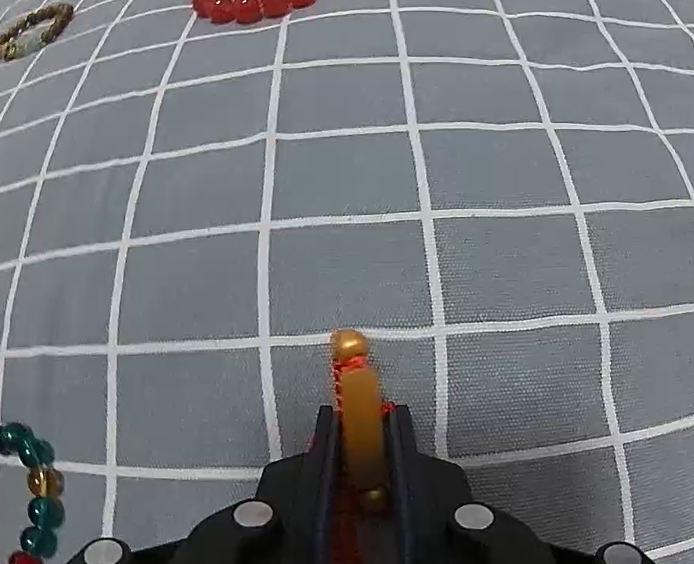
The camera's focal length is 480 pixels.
How far away from the viewer does the amber pendant @ column 359, row 412 sit, in centimeters? Number only.

10.5

I need the actual distance from pixel column 692, row 336 to the amber pendant @ column 359, row 412, not the on-screen one. Report lengths in centimeters. Number only.

10.6

From the camera, how far is pixel column 618, row 125, in centimeters? Number only.

15.6

How far away does pixel column 690, row 216 sit from the point where this was shot, in centimeters? Number only.

13.8

From the camera, how far is pixel column 517, row 480, in centimeters? Number only.

11.0

Find which of pixel column 218, row 533 and pixel column 692, row 336 lies farther from the camera.

pixel column 692, row 336

Tell me the distance between pixel column 320, row 540 and pixel column 218, row 533. Report lengths in centimeters. Number only.

1.7

